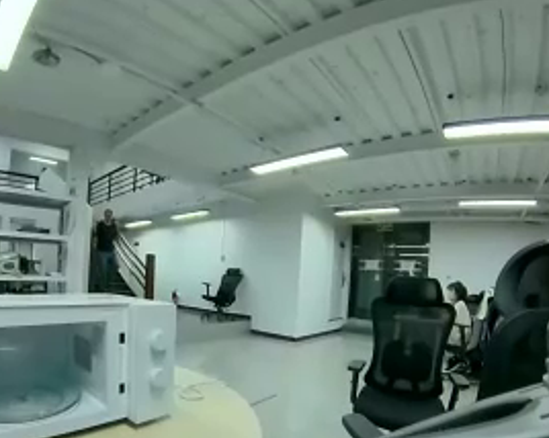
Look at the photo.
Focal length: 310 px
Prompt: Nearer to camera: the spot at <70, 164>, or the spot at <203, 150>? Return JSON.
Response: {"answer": "spot at <70, 164>"}

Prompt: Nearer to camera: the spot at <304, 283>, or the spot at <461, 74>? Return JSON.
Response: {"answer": "spot at <461, 74>"}

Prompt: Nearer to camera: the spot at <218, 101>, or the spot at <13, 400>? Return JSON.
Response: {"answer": "spot at <13, 400>"}

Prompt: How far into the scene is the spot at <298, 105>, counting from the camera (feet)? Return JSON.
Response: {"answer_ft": 11.1}

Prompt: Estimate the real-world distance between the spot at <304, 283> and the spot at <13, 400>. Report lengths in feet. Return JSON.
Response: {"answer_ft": 16.8}

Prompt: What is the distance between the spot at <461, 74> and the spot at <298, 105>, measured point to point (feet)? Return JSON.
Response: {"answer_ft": 5.2}

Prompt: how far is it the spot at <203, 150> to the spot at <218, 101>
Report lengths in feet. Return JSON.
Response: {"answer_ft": 4.3}

